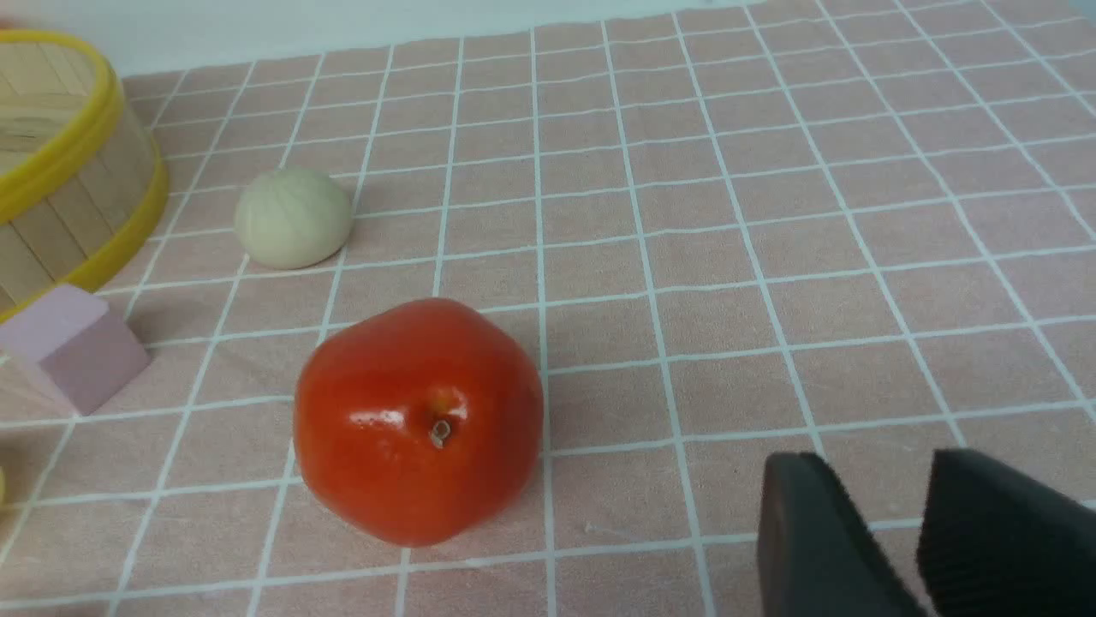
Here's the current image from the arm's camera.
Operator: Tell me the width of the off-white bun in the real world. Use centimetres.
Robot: 5.5 cm.
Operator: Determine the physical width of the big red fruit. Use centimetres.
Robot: 7.8 cm.
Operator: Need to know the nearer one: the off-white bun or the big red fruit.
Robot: The big red fruit.
